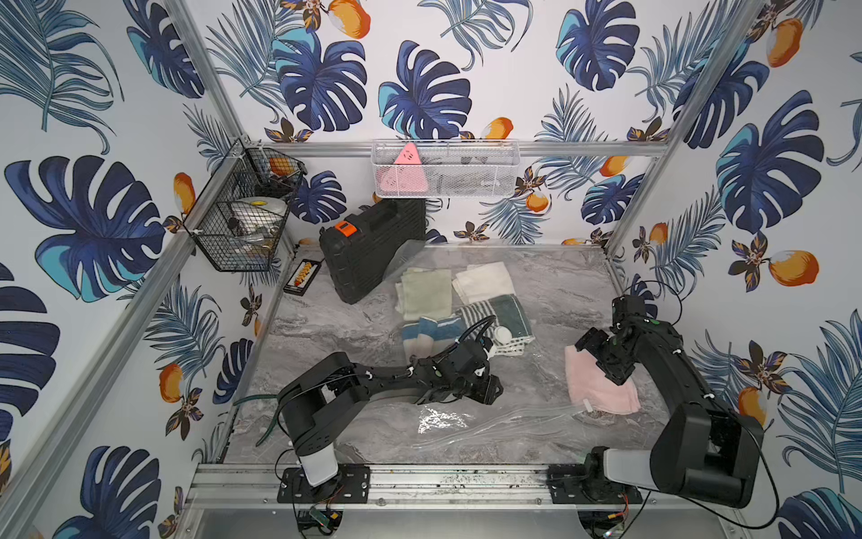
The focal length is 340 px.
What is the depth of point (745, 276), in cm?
71.8
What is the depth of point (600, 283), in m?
1.143
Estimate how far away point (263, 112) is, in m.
0.882
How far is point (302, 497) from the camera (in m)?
0.741
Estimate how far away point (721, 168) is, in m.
0.788
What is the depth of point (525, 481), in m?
0.772
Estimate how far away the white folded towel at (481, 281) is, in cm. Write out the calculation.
Opposite edges: (453, 286), (509, 276)
Physical size ≈ 19.2 cm
Apparent size = √((509 − 453)² + (286 − 276)²) = 57 px
Depth = focal length × physical size / apparent size = 340 × 19.2 / 57 = 114.5 cm
